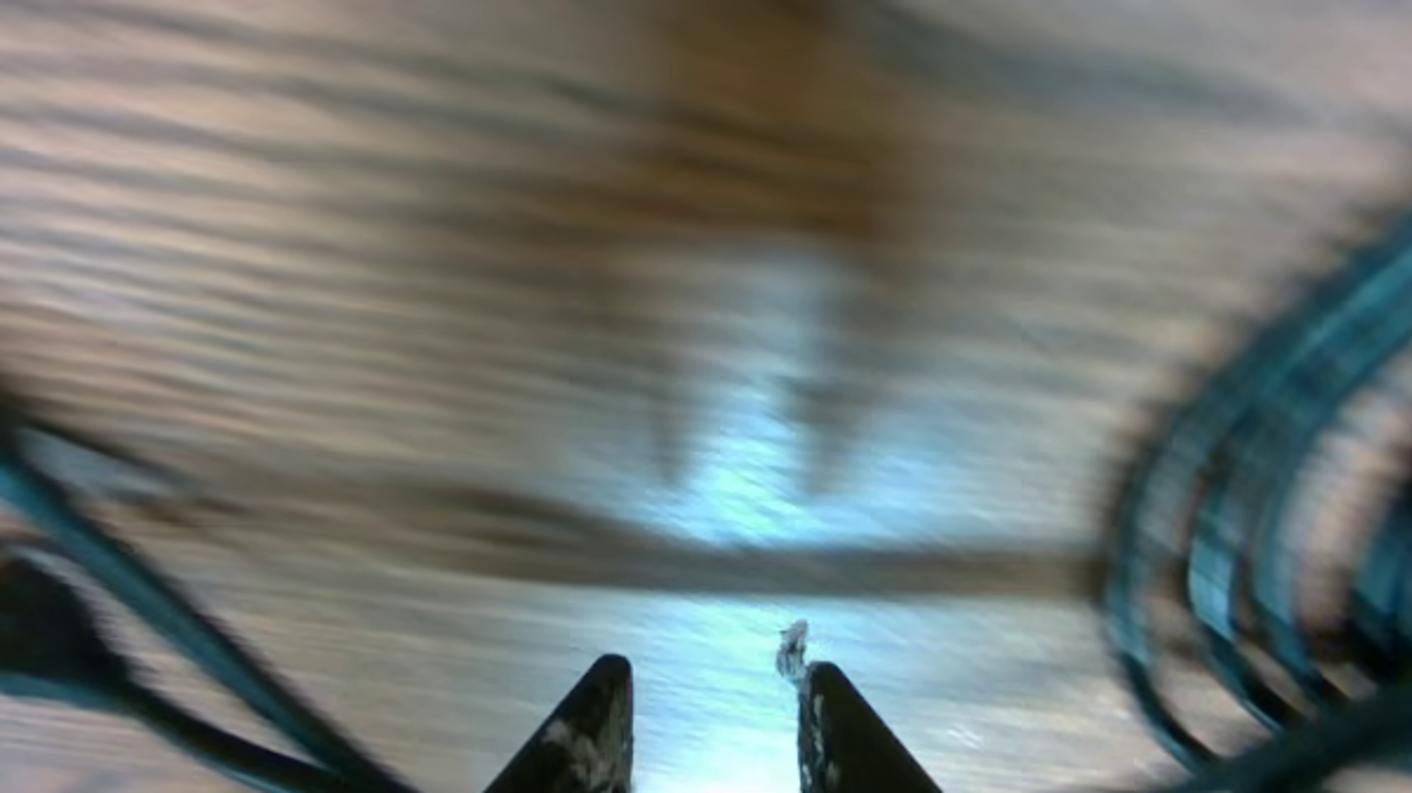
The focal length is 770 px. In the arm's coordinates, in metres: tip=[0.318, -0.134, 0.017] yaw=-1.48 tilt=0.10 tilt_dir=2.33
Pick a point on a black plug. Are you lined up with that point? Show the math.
Black plug: pixel (43, 657)
Going straight down, the gripper lands at: (731, 561)
Error right in the image ≈ -0.108 m
Error up in the image ≈ -0.016 m
Image right, in the arm's axes = (cos(yaw), sin(yaw)) = (cos(-1.48), sin(-1.48)) = (0.091, -0.996)
Image up, in the arm's axes = (-sin(yaw), cos(yaw)) = (0.996, 0.091)
Move = error right × image right + error up × image up = -0.108 × (0.091, -0.996) + (-0.016) × (0.996, 0.091) = (-0.026, 0.106) m
New position = tip + move = (0.318, -0.134) + (-0.026, 0.106) = (0.292, -0.028) m
Length of the move = √((-0.026)² + 0.106²) = 0.109 m
Lined up (within 0.02 m)? 0.109 ≥ 0.02, so no
